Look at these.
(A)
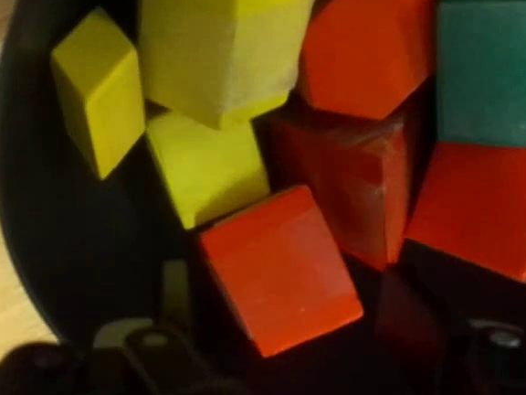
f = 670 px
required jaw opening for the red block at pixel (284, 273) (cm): 3.4
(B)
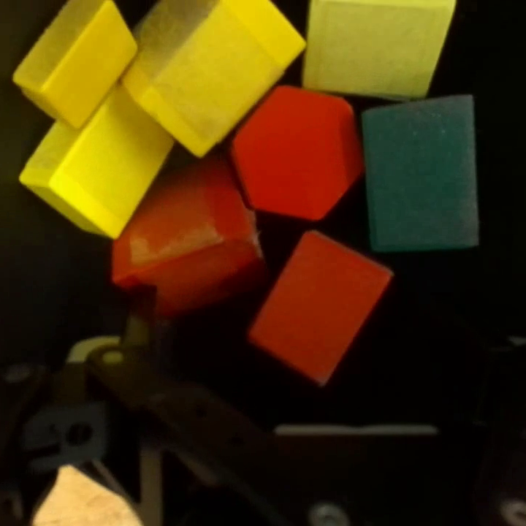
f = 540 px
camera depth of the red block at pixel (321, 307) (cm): 14.4
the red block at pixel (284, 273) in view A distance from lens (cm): 18.4
